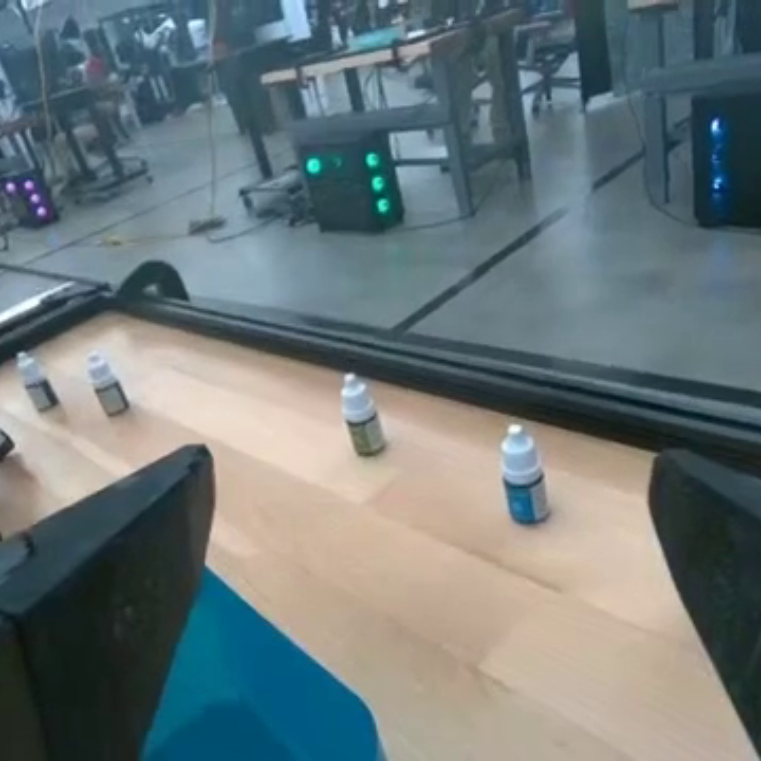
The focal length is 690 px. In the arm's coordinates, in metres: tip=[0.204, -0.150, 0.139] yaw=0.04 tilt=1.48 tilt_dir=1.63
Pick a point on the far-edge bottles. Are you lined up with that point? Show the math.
Far-edge bottles: pixel (521, 476)
Where the gripper would land if it went straight down: below the image
Gap right in the image ≈ 0.027 m
Gap up in the image ≈ 0.167 m
Image right, in the arm's axes = (cos(yaw), sin(yaw)) = (cos(0.04), sin(0.04)) = (0.999, 0.040)
Image up, in the arm's axes = (-sin(yaw), cos(yaw)) = (-0.040, 0.999)
Move = gap right × image right + gap up × image up = 0.027 × (0.999, 0.040) + 0.167 × (-0.040, 0.999) = (0.020, 0.168) m
Goal = tip + move = (0.204, -0.150) + (0.020, 0.168) = (0.224, 0.018) m
Length of the move = √(0.020² + 0.168²) = 0.169 m
Lined up (within 0.02 m)? 0.169 ≥ 0.02, so no
